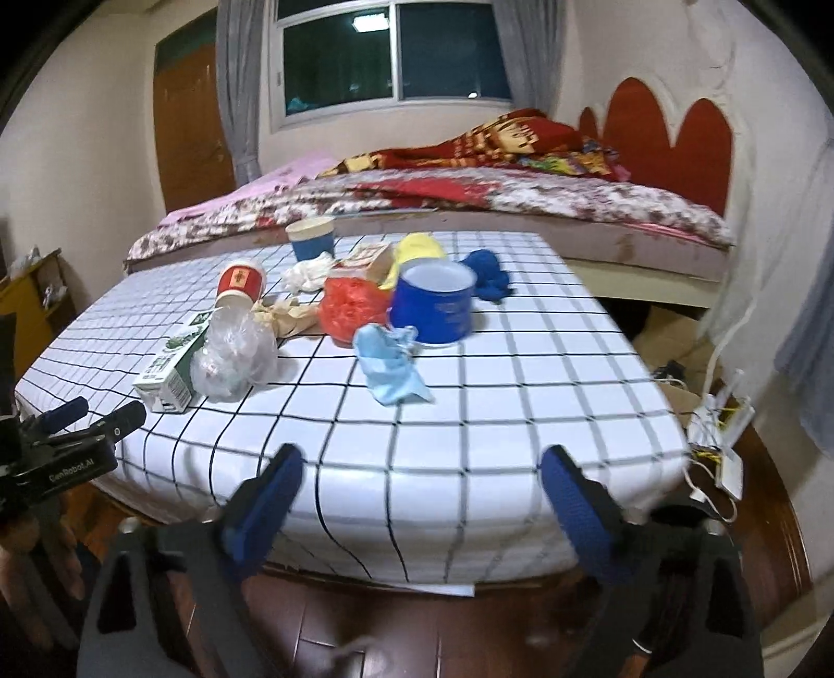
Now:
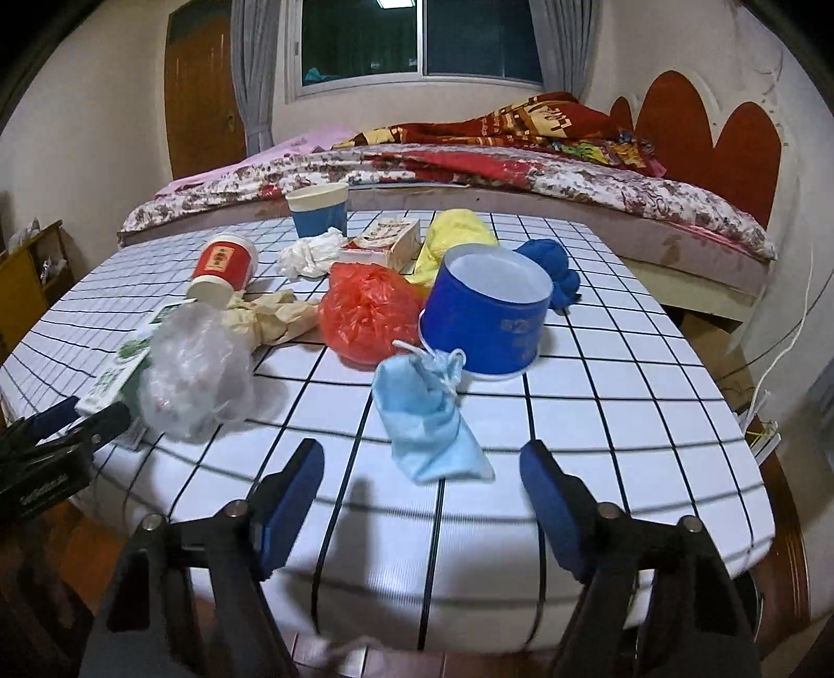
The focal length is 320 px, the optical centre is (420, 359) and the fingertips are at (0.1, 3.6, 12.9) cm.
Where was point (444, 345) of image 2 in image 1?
[403, 326]
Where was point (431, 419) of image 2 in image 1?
[390, 361]
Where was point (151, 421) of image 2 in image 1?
[199, 387]
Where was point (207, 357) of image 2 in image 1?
[246, 338]
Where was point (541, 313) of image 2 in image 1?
[466, 298]
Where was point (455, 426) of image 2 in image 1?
[408, 369]
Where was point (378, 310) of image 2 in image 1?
[358, 306]
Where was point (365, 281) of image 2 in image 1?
[349, 288]
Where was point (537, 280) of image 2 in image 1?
[462, 277]
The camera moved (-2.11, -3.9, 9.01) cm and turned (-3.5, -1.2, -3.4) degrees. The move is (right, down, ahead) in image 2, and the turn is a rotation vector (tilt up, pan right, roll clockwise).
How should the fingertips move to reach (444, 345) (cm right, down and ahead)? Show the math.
Match in image 1: (403, 326)
Lens distortion: small
Corrected for the turn = (403, 326) rotated by (3.5, 1.2, 3.4) degrees = (412, 305)
Disparity in y = 305 - 345 = -40 px
Pixels from centre = 305 - 359 = -54 px
Depth = (focal length · move down - pixels from centre · move ahead) / disparity = (320 · (-3.9) - (-54) · 9.01) / (-40) = (-1248 - (-486.54)) / (-40) = -761.46 / (-40) = 19.0 cm
Right of the camera = (x - centre x) · depth / focal length = (444 - 420) · 19.0 / 320 = 1.4 cm
Down from the camera = (y - centre y) · depth / focal length = (345 - 359) · 19.0 / 320 = -0.8 cm
From the fingertips = (right, down, depth) - fingertips = (1.4, -0.8, 19.0) - (0.1, 3.6, 12.9) = (1.3, -4.4, 6.1) cm
Would closing now pinch that exact spot? no
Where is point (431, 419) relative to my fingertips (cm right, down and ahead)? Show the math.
Match in image 1: (390, 361)
Lens distortion: small
Corrected for the turn = (390, 361) rotated by (3.5, 1.2, 3.4) degrees = (397, 340)
Disparity in y = 340 - 419 = -79 px
Pixels from centre = 340 - 359 = -19 px
Depth = (focal length · move down - pixels from centre · move ahead) / disparity = (320 · (-3.9) - (-19) · 9.01) / (-79) = (-1248 - (-171.19)) / (-79) = -1076.81 / (-79) = 13.6 cm
Right of the camera = (x - centre x) · depth / focal length = (431 - 420) · 13.6 / 320 = 0.5 cm
Down from the camera = (y - centre y) · depth / focal length = (419 - 359) · 13.6 / 320 = 2.5 cm
From the fingertips = (right, down, depth) - fingertips = (0.5, 2.5, 13.6) - (0.1, 3.6, 12.9) = (0.4, -1.1, 0.7) cm
Would closing now pinch that exact spot? maybe
